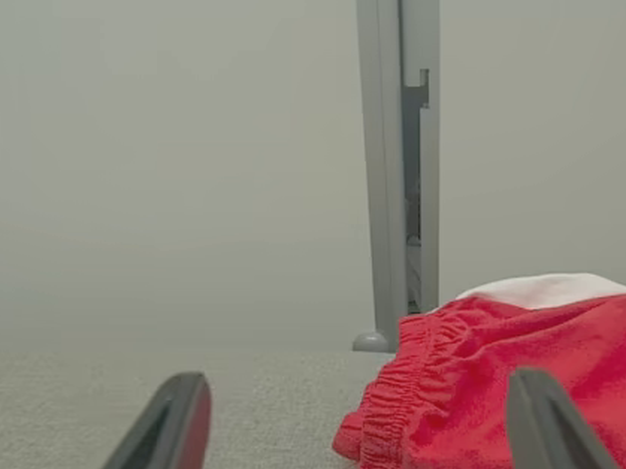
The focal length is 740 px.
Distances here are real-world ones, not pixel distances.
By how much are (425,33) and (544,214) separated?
201 millimetres

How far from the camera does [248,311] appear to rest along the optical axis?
30.68 inches

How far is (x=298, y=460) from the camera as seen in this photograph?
0.340 metres

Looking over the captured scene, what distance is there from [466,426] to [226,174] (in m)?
0.505

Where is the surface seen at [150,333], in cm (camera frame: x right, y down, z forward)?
(-18.0, 11.0, 80.3)

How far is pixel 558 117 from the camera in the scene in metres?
0.670

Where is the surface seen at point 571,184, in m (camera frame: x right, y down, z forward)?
(0.241, -0.046, 0.685)

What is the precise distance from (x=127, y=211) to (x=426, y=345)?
20.81 inches

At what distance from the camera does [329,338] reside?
0.770m

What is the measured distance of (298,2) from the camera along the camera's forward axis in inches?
26.94

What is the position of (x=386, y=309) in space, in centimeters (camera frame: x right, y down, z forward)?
(7.5, 7.9, 75.3)

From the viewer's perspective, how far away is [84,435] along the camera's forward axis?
0.381 m

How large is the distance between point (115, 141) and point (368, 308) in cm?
30.3

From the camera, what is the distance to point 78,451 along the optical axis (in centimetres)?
36.6

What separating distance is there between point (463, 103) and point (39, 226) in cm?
45.7

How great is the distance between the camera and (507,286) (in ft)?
1.169

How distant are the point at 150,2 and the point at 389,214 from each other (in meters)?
0.295

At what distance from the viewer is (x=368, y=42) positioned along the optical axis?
0.684 m
